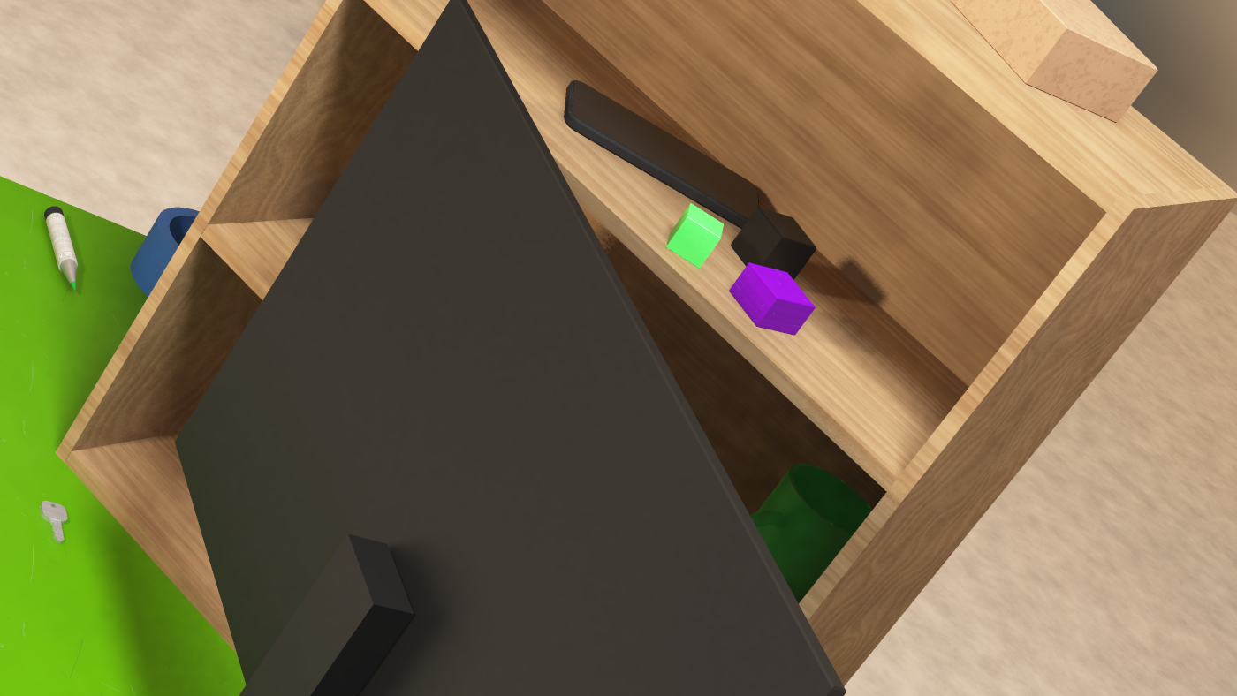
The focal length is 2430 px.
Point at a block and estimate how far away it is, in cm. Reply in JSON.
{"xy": [694, 236], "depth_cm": 146.0}
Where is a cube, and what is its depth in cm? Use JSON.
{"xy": [773, 242], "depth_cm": 150.1}
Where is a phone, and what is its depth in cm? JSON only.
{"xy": [659, 154], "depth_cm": 156.6}
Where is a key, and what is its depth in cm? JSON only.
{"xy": [55, 518], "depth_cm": 164.4}
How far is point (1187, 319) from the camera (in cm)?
611.1
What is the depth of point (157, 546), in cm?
167.1
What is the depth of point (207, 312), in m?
1.706
